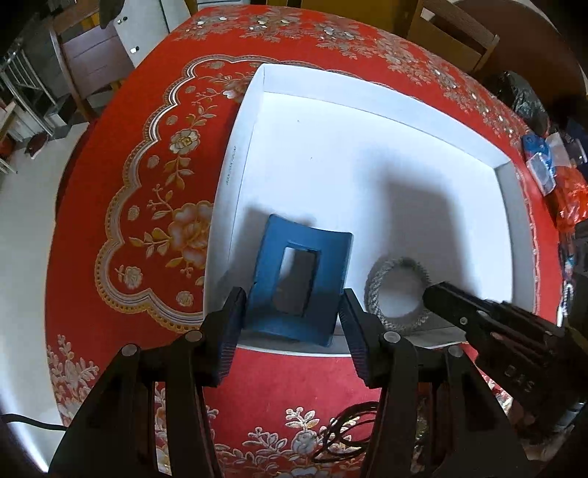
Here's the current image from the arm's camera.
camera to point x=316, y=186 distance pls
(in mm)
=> 159
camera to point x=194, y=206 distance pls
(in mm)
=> 148
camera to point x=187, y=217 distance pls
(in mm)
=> 146
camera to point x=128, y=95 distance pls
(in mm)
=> 164
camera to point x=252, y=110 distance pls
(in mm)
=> 154
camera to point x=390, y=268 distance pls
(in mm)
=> 152
